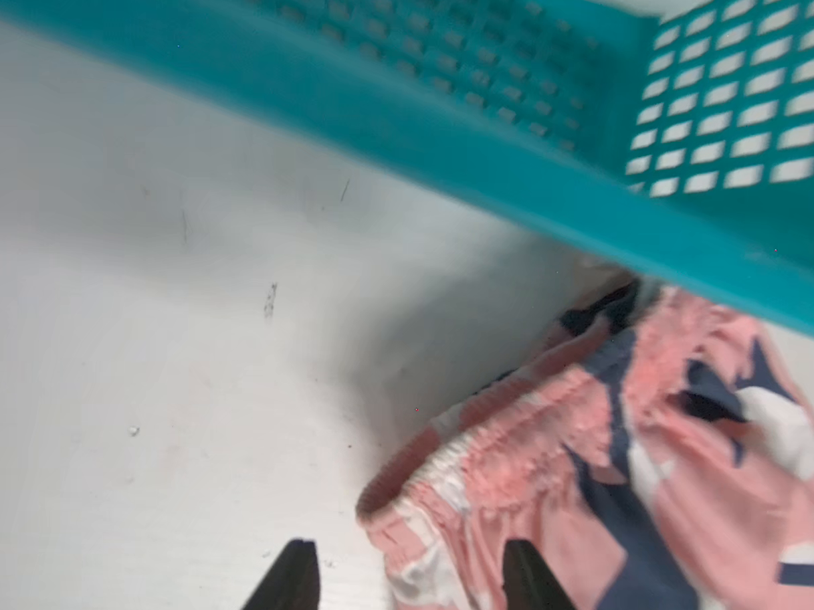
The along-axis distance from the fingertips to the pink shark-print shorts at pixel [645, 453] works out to 5.2 cm.
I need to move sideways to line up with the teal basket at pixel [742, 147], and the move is 10.8 cm to the right.
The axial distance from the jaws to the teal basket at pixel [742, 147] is 9.4 cm.
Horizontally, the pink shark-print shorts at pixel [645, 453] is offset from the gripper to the right.
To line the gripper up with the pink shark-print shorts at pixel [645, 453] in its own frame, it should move 7.6 cm to the right and 2.2 cm down.
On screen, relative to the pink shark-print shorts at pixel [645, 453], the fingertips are lower.
